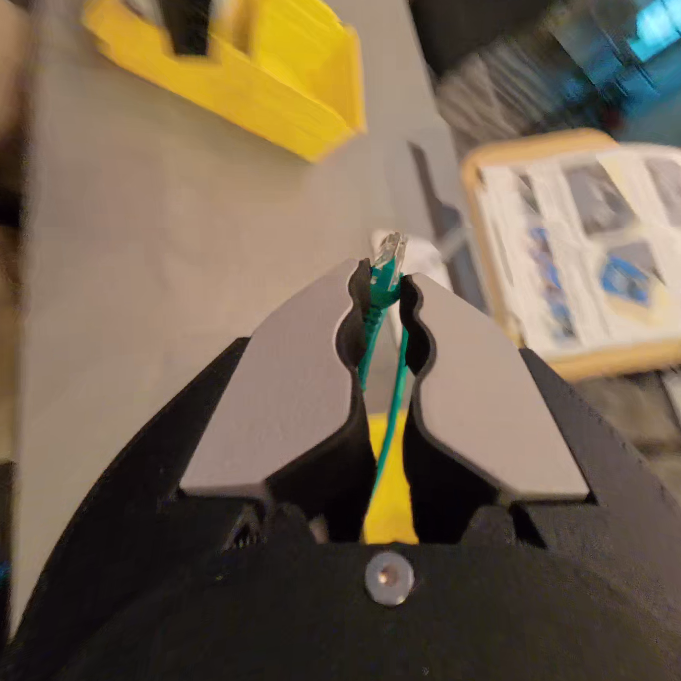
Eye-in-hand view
(1) Tell me the distance between the spot at pixel (622, 360) and the spot at pixel (282, 136). Give it in inches. Number only.
Solution: 20.6
(2) what's the real distance the spot at pixel (636, 479) to the spot at pixel (199, 588)
Give it in inches. Number only.
Solution: 2.6
(3) At what distance from the camera does the spot at pixel (183, 190) appear (inches)? Number only.
Solution: 17.7
(4) Need depth of the spot at pixel (282, 136) from the camera. Give it in inches. Number only.
Solution: 20.9
(5) How far is the spot at pixel (636, 479) from where the picture was taken (inches)? Number only.
Solution: 2.4
(6) What's the spatial distance between the spot at pixel (27, 291) and the spot at pixel (183, 190) (inches)? Number only.
Solution: 7.1
(7) What's the distance from my viewpoint to the spot at pixel (27, 291) (inches)? Number only.
Solution: 13.6
(8) How far into the scene is the spot at pixel (622, 360), counting from the camera (inches)? Number only.
Solution: 17.6
